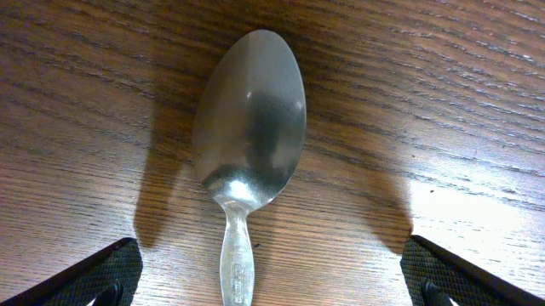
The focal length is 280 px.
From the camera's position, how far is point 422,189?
3.44 inches

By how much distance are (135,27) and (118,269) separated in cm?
6.9

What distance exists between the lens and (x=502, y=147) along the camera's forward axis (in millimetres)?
80

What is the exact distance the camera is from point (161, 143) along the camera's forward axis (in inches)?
3.22

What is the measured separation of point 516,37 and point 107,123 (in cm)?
11.0

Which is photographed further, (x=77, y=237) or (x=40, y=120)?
(x=77, y=237)

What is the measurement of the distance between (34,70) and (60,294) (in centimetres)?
5.7

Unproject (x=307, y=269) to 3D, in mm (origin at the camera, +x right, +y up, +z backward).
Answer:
(13, -44, -104)

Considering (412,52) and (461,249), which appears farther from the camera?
(461,249)

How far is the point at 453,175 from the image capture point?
85 millimetres

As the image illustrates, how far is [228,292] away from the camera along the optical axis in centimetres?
9.8

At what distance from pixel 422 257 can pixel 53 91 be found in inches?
4.59

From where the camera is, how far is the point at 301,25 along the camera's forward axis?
2.64 inches

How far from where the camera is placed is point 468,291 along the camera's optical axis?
6.5cm

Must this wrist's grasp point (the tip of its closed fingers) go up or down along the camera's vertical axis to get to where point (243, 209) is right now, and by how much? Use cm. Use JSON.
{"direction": "up", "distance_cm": 1.9}

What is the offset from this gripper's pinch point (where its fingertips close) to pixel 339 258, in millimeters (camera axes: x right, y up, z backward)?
(25, -5, -6)

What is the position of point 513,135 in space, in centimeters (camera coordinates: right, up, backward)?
(6.9, 0.5, -7.9)

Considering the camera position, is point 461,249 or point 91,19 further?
point 461,249

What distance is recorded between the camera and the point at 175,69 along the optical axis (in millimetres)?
72

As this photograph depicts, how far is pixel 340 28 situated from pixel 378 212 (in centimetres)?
5.9

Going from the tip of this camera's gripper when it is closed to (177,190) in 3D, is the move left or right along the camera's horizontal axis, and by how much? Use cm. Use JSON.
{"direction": "left", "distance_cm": 3.0}

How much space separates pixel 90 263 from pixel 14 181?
0.141ft

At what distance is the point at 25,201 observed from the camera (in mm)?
92

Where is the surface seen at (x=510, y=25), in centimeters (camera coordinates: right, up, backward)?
(5.7, 3.1, -6.6)

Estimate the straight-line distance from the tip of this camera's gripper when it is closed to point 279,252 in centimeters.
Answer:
0.6
